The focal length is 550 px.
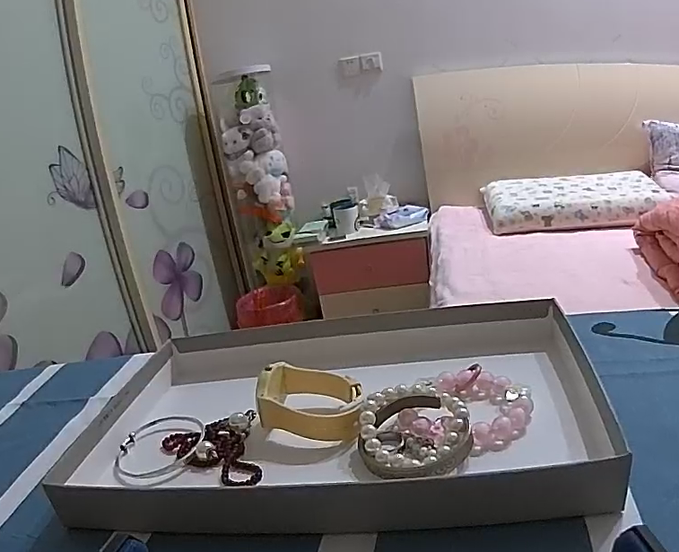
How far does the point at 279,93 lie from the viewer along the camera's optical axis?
7.508 feet

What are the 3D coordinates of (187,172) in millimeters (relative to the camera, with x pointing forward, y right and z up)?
(2153, -610, 428)

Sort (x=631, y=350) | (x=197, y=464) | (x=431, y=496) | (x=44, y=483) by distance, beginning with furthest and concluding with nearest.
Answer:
(x=631, y=350) > (x=197, y=464) > (x=44, y=483) > (x=431, y=496)

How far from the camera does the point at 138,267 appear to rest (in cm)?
170.5

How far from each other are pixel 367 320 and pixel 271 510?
0.696ft

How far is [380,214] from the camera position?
2196 mm

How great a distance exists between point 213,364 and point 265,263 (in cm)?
183.6

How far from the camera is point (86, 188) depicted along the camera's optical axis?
152.8 cm

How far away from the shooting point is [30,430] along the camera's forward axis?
438 mm

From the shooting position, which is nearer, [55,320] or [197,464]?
[197,464]

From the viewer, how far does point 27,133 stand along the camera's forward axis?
128.3 centimetres

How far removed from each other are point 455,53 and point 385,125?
0.423 meters

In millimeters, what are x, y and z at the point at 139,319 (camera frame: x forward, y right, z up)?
(1701, -644, -123)

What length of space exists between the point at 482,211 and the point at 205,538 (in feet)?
6.521

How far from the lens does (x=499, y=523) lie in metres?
0.240

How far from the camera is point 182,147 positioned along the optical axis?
2130 millimetres

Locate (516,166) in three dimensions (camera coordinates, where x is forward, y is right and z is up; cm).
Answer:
(213.4, 69.8, 45.9)

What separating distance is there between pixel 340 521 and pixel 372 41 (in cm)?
221.2

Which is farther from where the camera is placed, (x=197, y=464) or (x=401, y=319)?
(x=401, y=319)

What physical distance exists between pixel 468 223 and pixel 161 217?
3.614 ft

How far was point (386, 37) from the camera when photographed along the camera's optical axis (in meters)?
2.149

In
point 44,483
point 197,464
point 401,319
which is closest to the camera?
point 44,483

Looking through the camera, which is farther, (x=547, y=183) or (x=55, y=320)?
(x=547, y=183)
